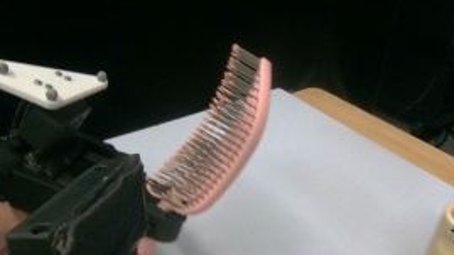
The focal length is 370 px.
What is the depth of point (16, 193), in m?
0.232
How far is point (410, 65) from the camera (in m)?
1.466
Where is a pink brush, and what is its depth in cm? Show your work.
Pixel: (199, 171)
Opposite edges: (171, 211), (267, 61)
Size in pixels = sqrt((267 - 171)^2 + (211 - 61)^2) = 178 px
Real size: about 11.7 cm
Distance = focal length * real size / size in pixels = 370 * 11.7 / 178 = 24.3 cm
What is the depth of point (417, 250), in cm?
38.5
